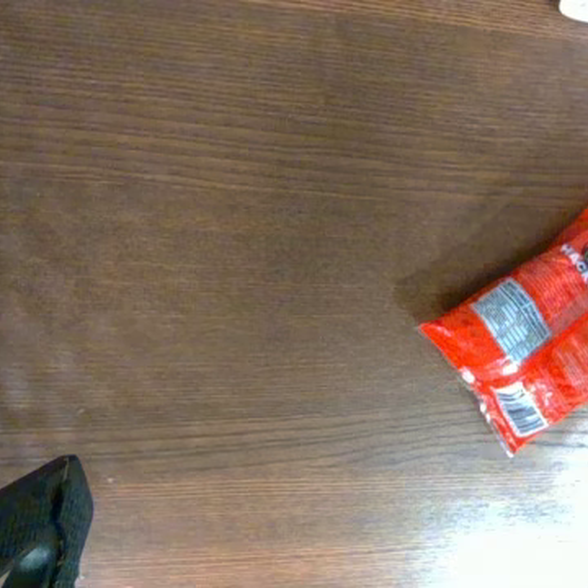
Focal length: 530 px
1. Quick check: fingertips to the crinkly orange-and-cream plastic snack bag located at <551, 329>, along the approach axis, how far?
0.202 m along the approach axis.
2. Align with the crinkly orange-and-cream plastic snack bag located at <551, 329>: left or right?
The crinkly orange-and-cream plastic snack bag located at <551, 329>? right.
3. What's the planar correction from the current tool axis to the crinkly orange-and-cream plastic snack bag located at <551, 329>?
In the gripper's frame, pointing the fingers straight at the crinkly orange-and-cream plastic snack bag located at <551, 329> calls for a shift of 0.116 m right and 0.083 m down.
